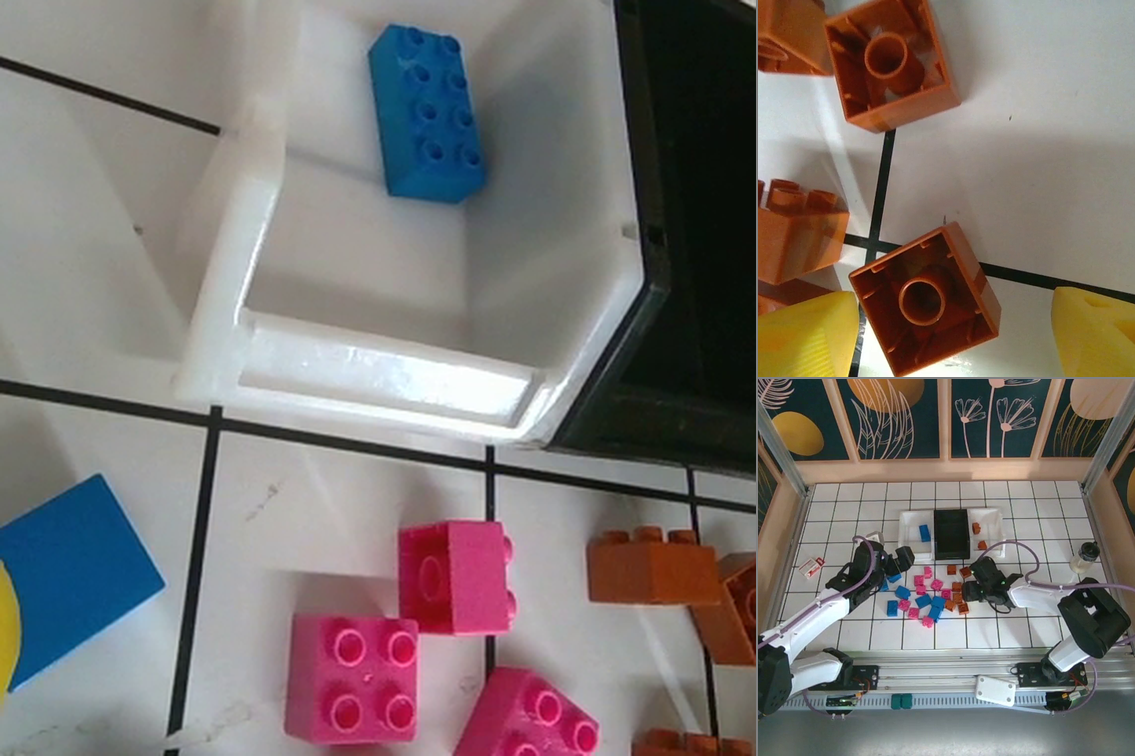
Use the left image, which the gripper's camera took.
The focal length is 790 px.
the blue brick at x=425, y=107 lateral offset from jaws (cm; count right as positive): 1
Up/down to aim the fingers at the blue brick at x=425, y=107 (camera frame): up
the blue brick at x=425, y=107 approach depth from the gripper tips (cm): 22
